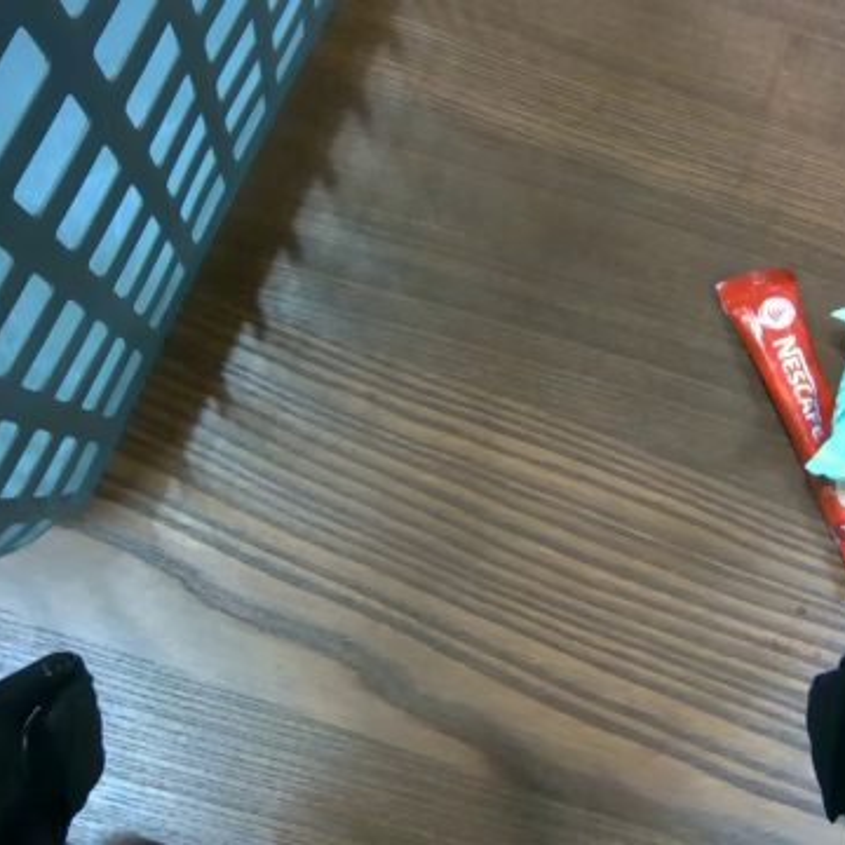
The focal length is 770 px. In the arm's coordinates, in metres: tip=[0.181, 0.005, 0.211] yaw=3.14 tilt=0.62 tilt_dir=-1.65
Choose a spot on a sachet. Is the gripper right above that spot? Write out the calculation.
Sachet: pixel (782, 362)
Spot straight below the gripper: (437, 591)
Error right in the image ≈ 0.146 m
Error up in the image ≈ 0.097 m
Image right, in the arm's axes = (cos(yaw), sin(yaw)) = (cos(3.14), sin(3.14)) = (-1.000, 0.002)
Image up, in the arm's axes = (-sin(yaw), cos(yaw)) = (-0.002, -1.000)
Move = error right * image right + error up * image up = 0.146 * (-1.000, 0.002) + 0.097 * (-0.002, -1.000) = (-0.146, -0.097) m
Goal = tip + move = (0.181, 0.005) + (-0.146, -0.097) = (0.035, -0.092) m
Length of the move = sqrt((-0.146)^2 + (-0.097)^2) = 0.175 m
Lined up (within 0.02 m)? 0.175 >= 0.02, so no
